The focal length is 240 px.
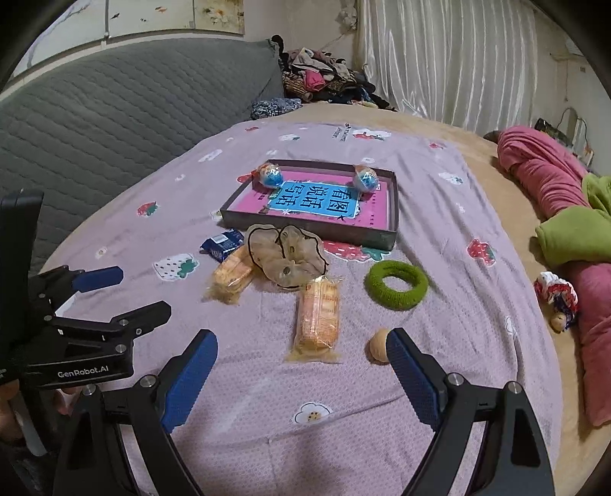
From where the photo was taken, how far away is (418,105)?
1772 mm

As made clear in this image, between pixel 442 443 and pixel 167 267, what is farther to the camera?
pixel 167 267

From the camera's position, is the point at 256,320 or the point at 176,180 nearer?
the point at 256,320

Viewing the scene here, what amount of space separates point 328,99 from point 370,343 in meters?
1.904

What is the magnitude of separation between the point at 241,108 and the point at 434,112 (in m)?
2.017

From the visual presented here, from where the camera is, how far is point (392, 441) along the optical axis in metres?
0.160

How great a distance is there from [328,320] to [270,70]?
5.774ft

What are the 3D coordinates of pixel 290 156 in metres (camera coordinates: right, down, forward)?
(-0.036, -0.297, 0.583)

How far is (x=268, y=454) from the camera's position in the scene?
0.156 meters

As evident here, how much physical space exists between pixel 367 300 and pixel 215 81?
1.213m

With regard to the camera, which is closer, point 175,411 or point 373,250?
point 175,411

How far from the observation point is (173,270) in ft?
1.050

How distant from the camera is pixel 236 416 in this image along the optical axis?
181 millimetres

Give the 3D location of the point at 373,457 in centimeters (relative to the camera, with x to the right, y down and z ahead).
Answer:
(6.2, 17.0, 15.1)

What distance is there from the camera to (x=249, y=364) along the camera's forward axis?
0.714ft

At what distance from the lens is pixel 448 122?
1815mm

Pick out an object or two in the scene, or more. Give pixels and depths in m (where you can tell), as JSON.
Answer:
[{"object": "walnut", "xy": [377, 345], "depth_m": 0.216}, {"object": "blue biscuit pack", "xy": [223, 244], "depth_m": 0.334}, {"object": "small knitted doll", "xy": [555, 301]}, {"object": "beige scrunchie", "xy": [286, 255], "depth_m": 0.296}, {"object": "shallow dark tray", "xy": [343, 234], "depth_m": 0.352}, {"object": "green hair ring", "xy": [397, 284]}]

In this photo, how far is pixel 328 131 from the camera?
75.9cm
